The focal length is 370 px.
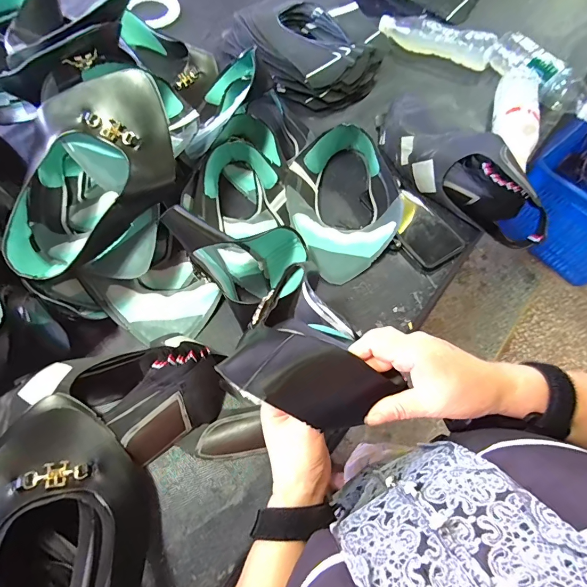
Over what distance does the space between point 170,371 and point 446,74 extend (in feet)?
2.490

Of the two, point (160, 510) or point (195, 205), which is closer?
point (160, 510)

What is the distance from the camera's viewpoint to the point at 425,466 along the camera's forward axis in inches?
10.66

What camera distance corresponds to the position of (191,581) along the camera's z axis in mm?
380

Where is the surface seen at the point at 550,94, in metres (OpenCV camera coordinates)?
(0.463, -0.358, 0.671)

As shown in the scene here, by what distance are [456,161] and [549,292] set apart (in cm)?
103.7

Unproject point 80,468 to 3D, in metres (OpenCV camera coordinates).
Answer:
(-0.209, 0.171, 0.365)

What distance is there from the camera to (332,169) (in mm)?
629

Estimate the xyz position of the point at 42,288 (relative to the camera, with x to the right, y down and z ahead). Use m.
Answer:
(-0.299, -0.005, 0.443)

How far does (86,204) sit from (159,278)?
14.2cm

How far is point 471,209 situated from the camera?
21.99 inches

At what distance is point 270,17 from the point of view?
706 mm

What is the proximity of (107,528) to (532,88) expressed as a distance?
86.2 centimetres

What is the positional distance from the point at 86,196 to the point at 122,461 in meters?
0.355

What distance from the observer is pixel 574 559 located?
0.169m

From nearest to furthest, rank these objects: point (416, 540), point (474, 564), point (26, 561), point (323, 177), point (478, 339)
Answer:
point (474, 564) → point (416, 540) → point (26, 561) → point (323, 177) → point (478, 339)

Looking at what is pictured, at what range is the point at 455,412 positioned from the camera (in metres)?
0.266

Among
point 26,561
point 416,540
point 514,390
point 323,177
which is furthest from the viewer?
point 323,177

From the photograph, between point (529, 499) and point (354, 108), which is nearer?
point (529, 499)

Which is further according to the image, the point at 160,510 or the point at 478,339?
the point at 478,339

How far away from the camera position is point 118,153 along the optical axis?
441 millimetres

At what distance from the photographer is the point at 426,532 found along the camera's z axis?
21.5 cm

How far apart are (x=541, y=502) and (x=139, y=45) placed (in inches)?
36.04
